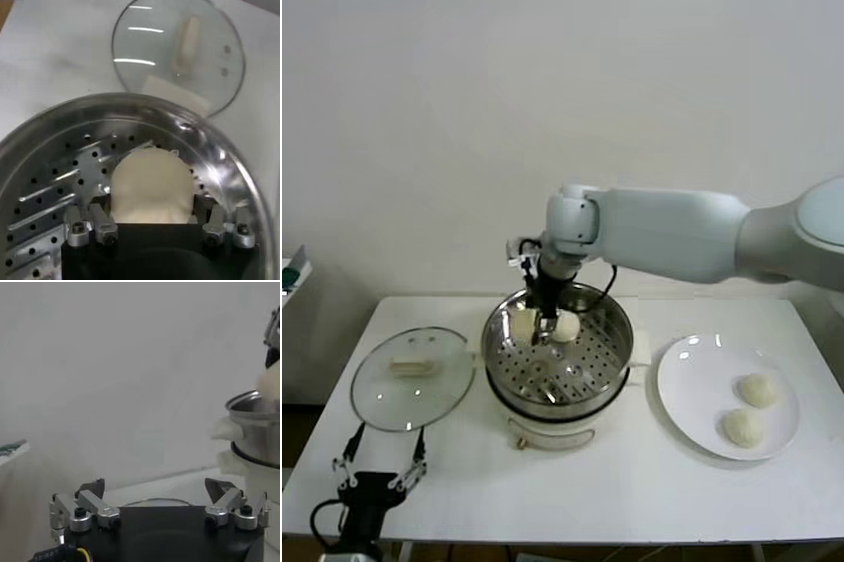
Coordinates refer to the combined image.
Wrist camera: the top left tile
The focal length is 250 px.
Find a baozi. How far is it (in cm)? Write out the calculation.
Position in the image: (149, 186)
Edges: (110, 184), (193, 184)
Size in the image = 193 − 110 = 83 px
Actual size ≈ 7.6 cm
Depth = focal length × actual size ÷ size in the image = 250 × 7.6 ÷ 83 = 22.9 cm
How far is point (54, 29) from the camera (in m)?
0.472
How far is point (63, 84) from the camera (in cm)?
45.6
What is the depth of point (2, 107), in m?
0.431
